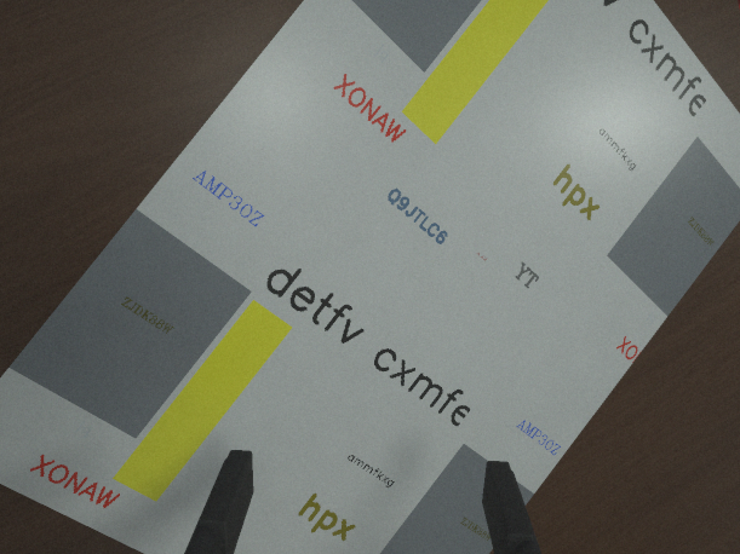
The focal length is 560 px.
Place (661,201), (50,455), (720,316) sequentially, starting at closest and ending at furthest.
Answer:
(50,455) < (661,201) < (720,316)

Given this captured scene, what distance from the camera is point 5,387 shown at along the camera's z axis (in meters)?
0.189

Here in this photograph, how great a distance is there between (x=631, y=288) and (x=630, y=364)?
0.120 ft

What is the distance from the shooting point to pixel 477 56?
8.42 inches

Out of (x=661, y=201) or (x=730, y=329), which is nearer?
(x=661, y=201)

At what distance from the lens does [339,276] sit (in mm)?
214

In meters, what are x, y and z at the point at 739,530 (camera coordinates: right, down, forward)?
(0.200, 0.137, 0.305)

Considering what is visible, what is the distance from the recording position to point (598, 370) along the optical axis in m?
0.258

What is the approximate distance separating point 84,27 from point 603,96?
0.640 feet

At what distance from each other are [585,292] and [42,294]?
0.213 metres

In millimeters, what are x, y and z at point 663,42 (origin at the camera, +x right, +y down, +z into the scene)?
(123, -99, 236)

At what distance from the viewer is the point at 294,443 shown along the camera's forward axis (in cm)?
22.2

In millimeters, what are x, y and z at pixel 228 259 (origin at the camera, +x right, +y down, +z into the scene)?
(-51, -6, 201)

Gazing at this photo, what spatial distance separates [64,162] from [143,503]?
0.411 feet

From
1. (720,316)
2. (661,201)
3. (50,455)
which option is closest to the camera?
(50,455)

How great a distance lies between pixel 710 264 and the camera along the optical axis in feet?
0.870

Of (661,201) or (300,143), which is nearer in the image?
(300,143)

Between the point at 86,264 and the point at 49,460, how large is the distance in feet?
0.232

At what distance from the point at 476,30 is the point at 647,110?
86 mm

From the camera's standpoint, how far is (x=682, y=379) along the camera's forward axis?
0.273 m

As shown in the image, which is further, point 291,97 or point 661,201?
point 661,201

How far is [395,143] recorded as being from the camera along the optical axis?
211 mm

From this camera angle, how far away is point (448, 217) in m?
0.223
